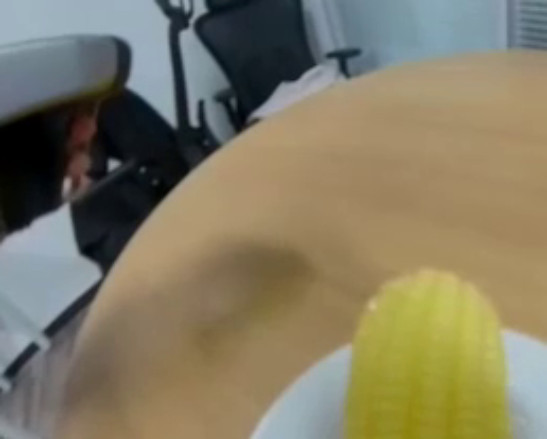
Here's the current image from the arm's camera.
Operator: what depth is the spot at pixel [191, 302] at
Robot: 8.8 inches.
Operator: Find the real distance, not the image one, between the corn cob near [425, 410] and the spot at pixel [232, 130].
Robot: 63.5 inches.
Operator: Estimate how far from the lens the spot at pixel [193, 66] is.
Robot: 72.1 inches.
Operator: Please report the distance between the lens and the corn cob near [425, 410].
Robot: 2.4 inches.
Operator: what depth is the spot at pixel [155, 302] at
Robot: 9.6 inches.
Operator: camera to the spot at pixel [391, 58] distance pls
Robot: 51.9 inches.
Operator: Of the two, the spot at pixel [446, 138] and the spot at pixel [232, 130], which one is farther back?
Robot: The spot at pixel [232, 130].
